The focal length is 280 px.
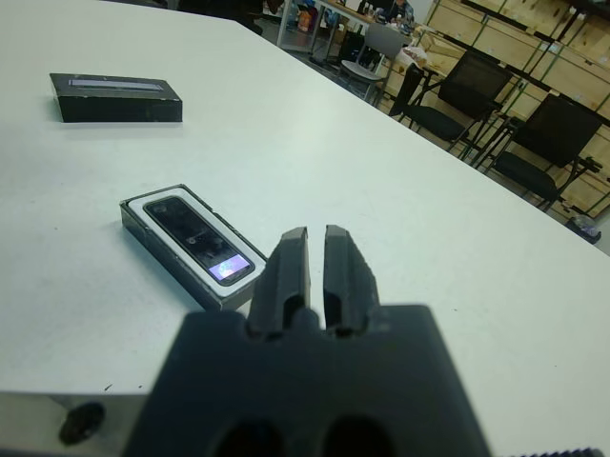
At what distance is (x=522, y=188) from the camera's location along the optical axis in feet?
7.066

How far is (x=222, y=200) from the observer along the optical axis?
26.0cm

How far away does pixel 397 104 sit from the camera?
2327 millimetres

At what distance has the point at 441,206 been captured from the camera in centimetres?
39.9

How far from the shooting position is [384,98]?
268.2 centimetres

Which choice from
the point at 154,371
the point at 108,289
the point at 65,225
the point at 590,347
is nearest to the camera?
the point at 154,371

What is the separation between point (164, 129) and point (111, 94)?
5.4 centimetres

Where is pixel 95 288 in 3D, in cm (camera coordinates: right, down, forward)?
(-13.1, 2.7, 16.8)

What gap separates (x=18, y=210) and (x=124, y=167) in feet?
0.276

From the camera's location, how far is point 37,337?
0.140m

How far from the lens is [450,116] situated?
7.970 ft

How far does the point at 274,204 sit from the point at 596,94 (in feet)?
8.967

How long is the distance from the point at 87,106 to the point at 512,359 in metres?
0.449

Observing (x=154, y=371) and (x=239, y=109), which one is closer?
(x=154, y=371)

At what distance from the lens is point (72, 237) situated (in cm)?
18.5

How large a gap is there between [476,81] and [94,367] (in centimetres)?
283.7

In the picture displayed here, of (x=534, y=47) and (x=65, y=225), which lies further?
(x=534, y=47)

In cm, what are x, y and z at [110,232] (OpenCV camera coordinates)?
(-14.4, -0.8, 19.8)

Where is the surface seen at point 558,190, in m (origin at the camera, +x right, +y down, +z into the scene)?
(1.617, -0.356, 1.859)

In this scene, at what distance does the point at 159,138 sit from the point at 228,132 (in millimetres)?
82

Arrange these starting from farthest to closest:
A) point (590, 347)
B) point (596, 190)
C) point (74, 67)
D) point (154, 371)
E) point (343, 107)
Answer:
point (596, 190)
point (343, 107)
point (74, 67)
point (590, 347)
point (154, 371)

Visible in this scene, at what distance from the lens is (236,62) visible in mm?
560

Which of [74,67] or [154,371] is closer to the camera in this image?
[154,371]
